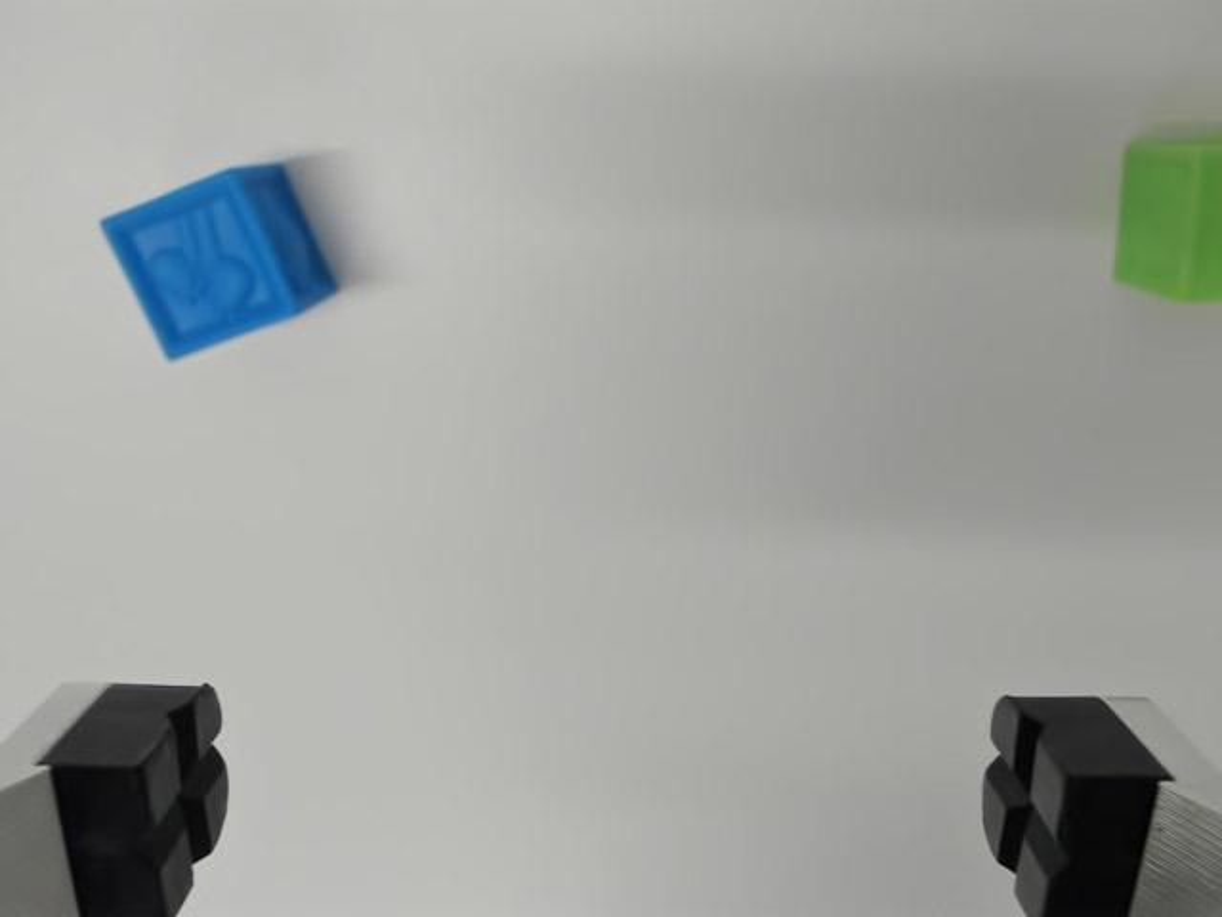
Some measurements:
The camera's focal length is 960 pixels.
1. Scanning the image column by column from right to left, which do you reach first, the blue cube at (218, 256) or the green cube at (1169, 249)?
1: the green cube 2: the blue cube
1
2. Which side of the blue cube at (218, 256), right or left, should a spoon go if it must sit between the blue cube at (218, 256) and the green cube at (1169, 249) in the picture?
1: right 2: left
1
